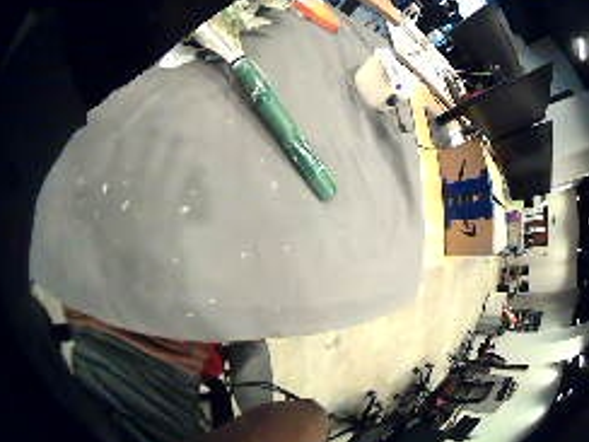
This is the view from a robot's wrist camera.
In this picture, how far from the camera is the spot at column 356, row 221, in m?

0.296 m

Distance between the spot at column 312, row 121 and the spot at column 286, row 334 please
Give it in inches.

12.6 in

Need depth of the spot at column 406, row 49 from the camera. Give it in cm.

51.9 cm

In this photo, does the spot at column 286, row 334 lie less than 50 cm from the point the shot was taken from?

Yes

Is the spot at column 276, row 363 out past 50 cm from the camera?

Yes

